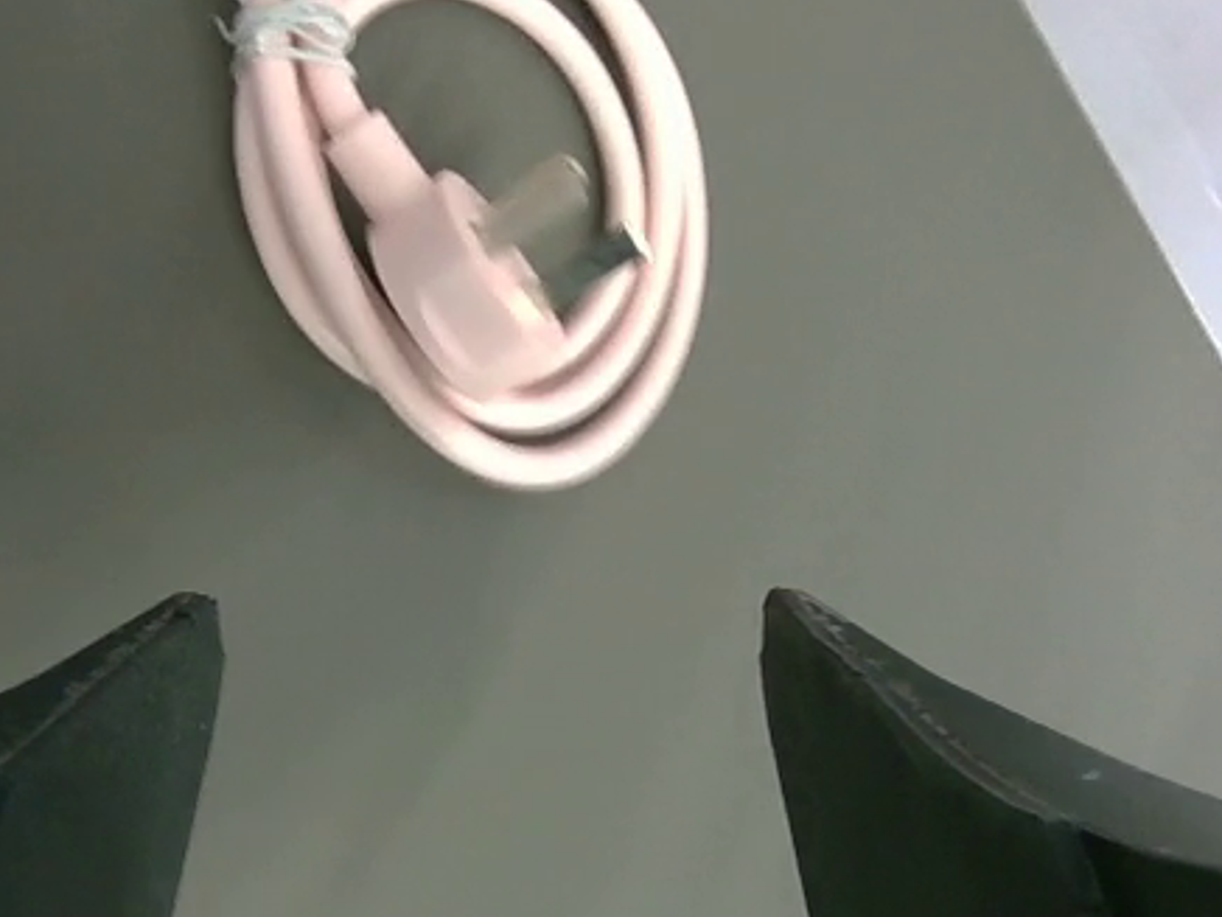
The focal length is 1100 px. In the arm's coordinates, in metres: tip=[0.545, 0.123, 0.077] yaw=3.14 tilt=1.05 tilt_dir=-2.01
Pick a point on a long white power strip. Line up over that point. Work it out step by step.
Long white power strip: pixel (531, 371)
Where the gripper would land: (311, 596)
Offset right in the picture ≈ 0.033 m
Offset up in the picture ≈ 0.040 m
Picture right, in the arm's axes = (cos(yaw), sin(yaw)) = (cos(3.14), sin(3.14)) = (-1.000, 0.002)
Picture up, in the arm's axes = (-sin(yaw), cos(yaw)) = (-0.002, -1.000)
Move = offset right × picture right + offset up × picture up = 0.033 × (-1.000, 0.002) + 0.040 × (-0.002, -1.000) = (-0.033, -0.040) m
Goal = tip + move = (0.545, 0.123) + (-0.033, -0.040) = (0.512, 0.083) m
Length of the move = √((-0.033)² + (-0.040)²) = 0.052 m
Lined up already (within 0.02 m)? 0.052 ≥ 0.02, so no
